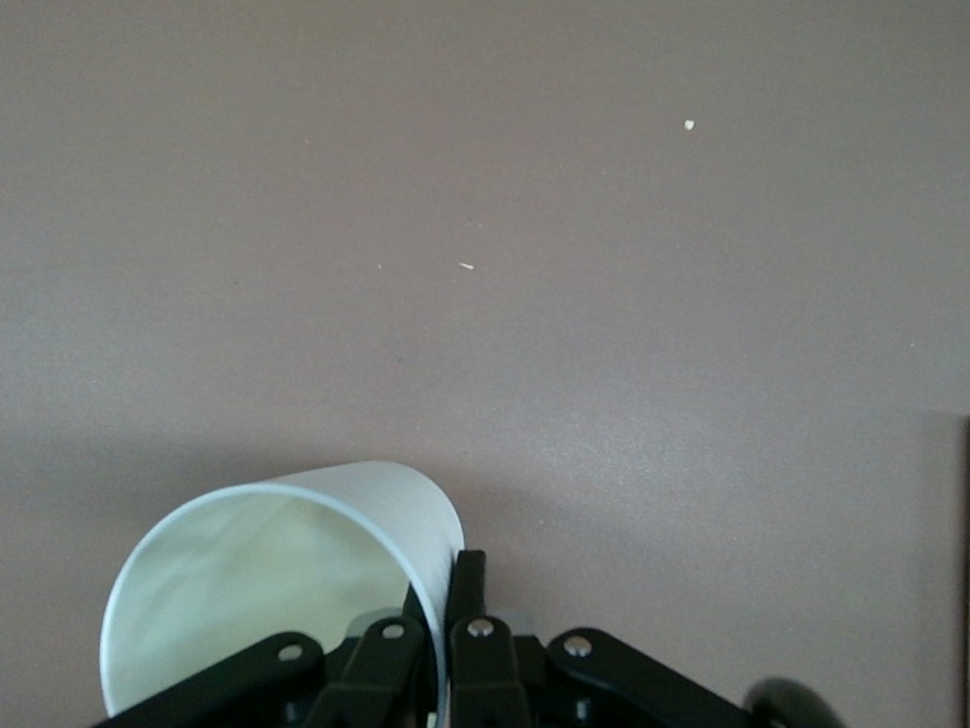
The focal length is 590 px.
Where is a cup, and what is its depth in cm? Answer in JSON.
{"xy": [305, 552], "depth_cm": 19.5}
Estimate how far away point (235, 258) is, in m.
0.264
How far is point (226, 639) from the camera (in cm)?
15.8
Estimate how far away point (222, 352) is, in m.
0.257
